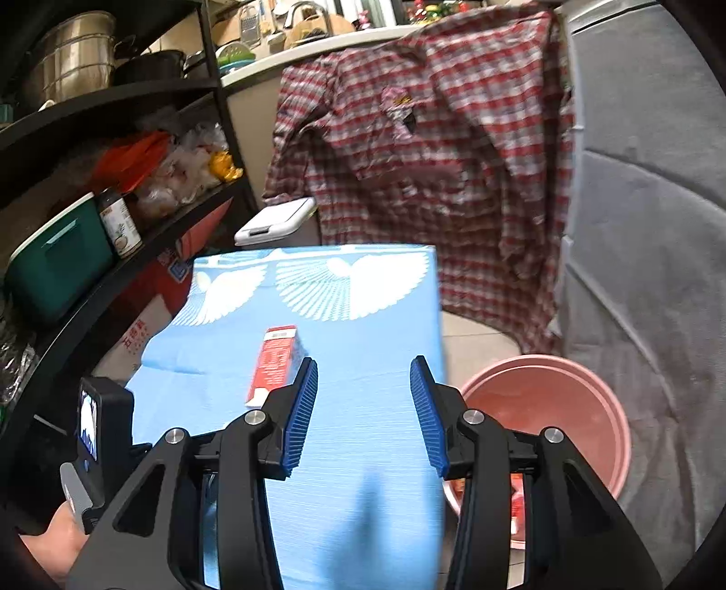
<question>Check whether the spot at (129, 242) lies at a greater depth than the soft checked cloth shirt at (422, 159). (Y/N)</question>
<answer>N.</answer>
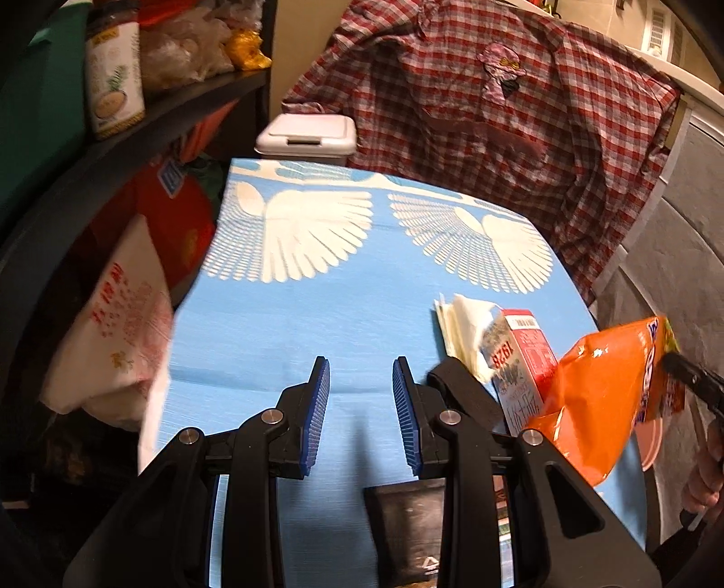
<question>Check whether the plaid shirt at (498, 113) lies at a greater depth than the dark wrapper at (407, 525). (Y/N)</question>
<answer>Y.</answer>
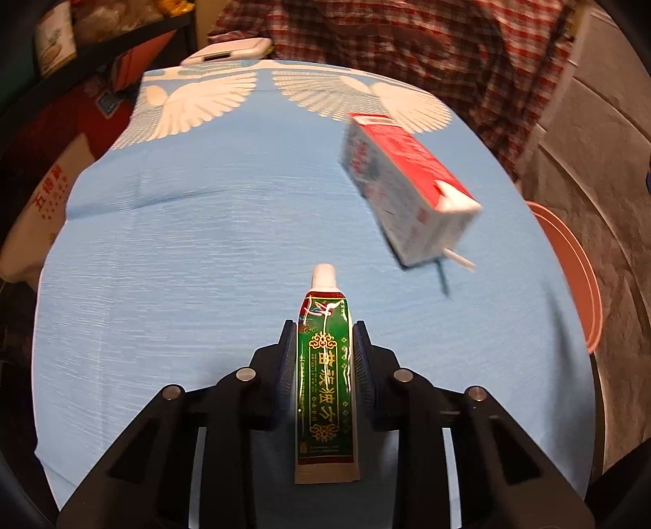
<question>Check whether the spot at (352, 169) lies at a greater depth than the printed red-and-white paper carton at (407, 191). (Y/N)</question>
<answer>Y.</answer>
